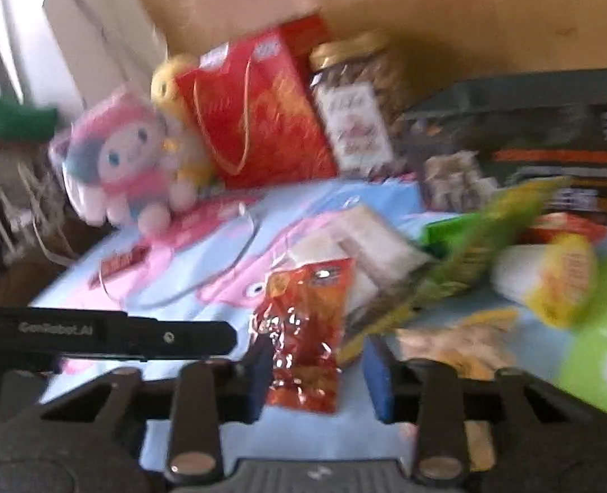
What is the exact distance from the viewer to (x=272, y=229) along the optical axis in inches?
18.20

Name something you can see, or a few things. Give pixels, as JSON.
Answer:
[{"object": "yellow-lidded cup", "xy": [560, 277]}]

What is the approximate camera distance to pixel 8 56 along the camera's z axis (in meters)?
0.825

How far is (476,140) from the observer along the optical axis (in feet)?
0.856

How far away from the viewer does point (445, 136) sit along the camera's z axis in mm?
280

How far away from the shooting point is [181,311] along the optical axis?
399 millimetres

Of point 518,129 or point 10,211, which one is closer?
point 518,129

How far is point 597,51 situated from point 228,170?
51.7 cm

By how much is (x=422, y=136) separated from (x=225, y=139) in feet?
1.097

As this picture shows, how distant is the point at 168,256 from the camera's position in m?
0.526

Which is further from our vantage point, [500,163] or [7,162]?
[7,162]

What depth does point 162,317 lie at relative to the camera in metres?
0.402

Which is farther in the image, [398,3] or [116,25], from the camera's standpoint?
[116,25]

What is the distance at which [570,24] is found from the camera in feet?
1.082

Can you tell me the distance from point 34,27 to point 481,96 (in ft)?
2.992

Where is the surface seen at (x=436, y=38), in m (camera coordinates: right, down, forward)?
(0.157, -0.249, 0.438)

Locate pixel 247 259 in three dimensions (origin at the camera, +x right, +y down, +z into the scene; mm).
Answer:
(-57, 14, 428)

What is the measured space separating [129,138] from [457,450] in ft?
1.839
